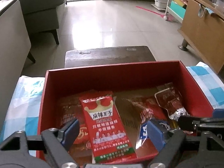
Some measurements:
required jaw opening for the red crown packet near column 109, row 124: 5.7 centimeters.
larger camera distance the red box near column 117, row 75 or the red crown packet near column 109, row 124: The red box.
